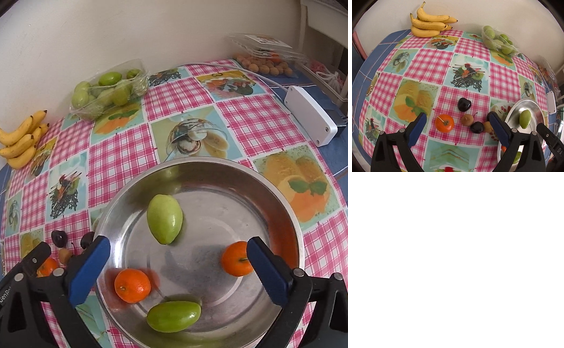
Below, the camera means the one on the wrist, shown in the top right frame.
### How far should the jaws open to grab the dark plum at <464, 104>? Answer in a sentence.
The estimated width of the dark plum at <464, 104> is 1.1 inches.

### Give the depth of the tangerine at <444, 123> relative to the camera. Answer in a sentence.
The tangerine at <444, 123> lies at roughly 5.3 inches from the camera.

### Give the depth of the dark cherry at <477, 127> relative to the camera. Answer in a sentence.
The estimated depth of the dark cherry at <477, 127> from the camera is 5.8 inches.

